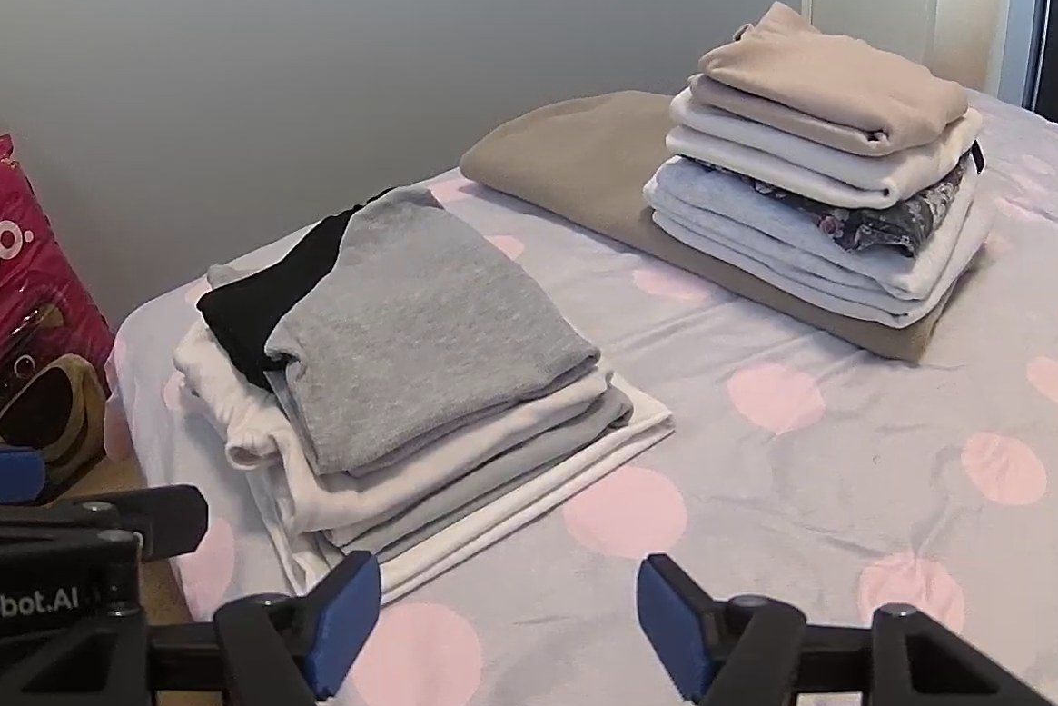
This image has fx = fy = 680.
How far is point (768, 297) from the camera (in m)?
0.51
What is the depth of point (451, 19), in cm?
142.9
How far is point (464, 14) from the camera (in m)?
1.44
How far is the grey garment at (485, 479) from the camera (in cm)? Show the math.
Actual size ≈ 17.6 cm
Endpoints: (354, 550), (630, 403)
Apparent size = √((630 - 354)² + (550 - 403)²) = 313 px
Distance from the camera = focal length · actual size / apparent size = 680 · 17.6 / 313 = 38.2 cm
